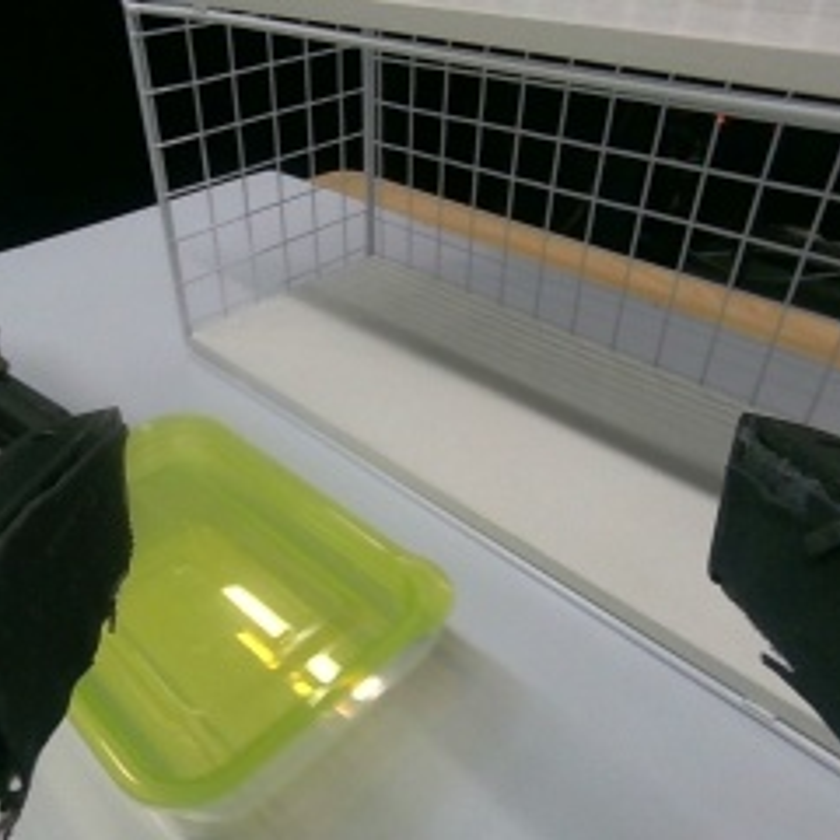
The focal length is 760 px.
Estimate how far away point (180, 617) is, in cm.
29.0
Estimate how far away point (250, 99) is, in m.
1.014
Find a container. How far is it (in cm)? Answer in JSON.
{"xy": [253, 631], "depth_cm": 28.4}
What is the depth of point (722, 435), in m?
0.353
